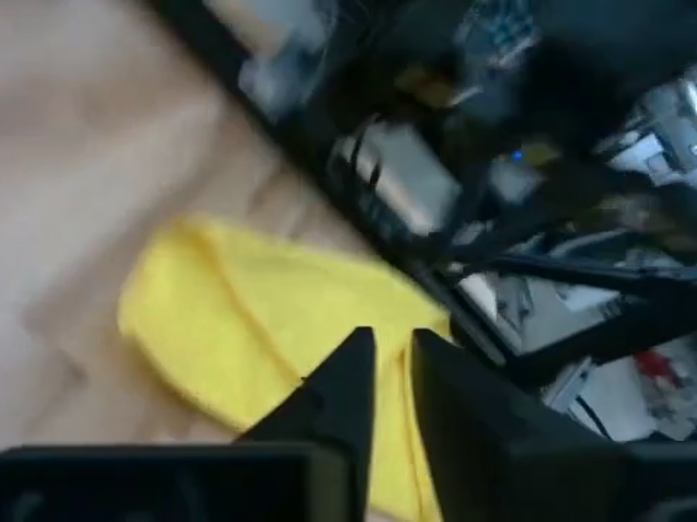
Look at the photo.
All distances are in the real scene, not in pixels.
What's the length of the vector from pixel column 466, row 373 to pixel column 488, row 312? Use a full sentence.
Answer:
The actual distance between pixel column 466, row 373 and pixel column 488, row 312 is close to 52.4 cm.
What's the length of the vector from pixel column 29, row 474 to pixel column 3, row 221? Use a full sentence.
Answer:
The actual distance between pixel column 29, row 474 and pixel column 3, row 221 is close to 24.1 cm.
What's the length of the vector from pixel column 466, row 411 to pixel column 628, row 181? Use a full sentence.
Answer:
The actual distance between pixel column 466, row 411 and pixel column 628, row 181 is close to 18.0 cm.
